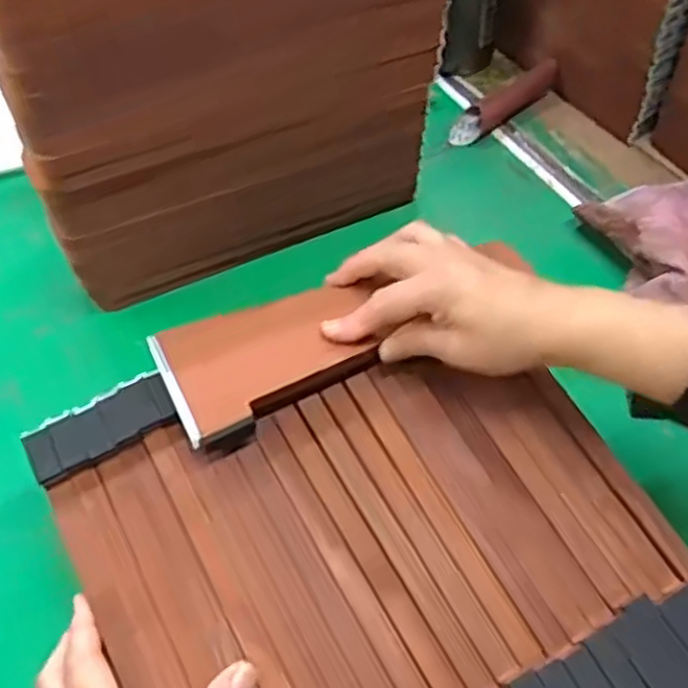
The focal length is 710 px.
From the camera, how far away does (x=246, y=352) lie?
447 mm

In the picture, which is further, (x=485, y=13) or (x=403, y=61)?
(x=485, y=13)

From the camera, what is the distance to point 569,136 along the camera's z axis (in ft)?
2.336

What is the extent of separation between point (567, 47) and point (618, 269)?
0.824 ft

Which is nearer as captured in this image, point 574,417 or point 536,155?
point 574,417

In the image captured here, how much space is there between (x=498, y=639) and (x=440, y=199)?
15.37 inches

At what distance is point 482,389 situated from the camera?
1.552 ft

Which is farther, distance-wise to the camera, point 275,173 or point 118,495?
point 275,173

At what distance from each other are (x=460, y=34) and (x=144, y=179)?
0.415 m

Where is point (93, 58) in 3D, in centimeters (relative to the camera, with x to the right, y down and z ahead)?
(-16.0, -18.2, 44.7)

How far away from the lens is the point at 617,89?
0.674 m

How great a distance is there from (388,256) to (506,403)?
0.408ft

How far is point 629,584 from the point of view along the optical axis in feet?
1.366

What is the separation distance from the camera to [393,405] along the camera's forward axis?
46.4 centimetres

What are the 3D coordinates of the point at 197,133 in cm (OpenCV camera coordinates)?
(-10.8, -15.7, 52.1)

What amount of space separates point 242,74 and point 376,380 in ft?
0.810

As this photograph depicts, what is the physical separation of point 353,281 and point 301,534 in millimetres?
160

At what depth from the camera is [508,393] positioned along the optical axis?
472 millimetres

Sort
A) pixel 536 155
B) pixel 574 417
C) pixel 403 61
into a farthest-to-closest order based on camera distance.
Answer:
pixel 536 155 > pixel 403 61 > pixel 574 417

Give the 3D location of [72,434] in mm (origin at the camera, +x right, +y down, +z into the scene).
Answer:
(-163, 54, 426)

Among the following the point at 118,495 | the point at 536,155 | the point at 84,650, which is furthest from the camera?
the point at 536,155

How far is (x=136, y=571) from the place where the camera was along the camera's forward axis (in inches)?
15.78

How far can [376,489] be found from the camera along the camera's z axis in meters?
0.436
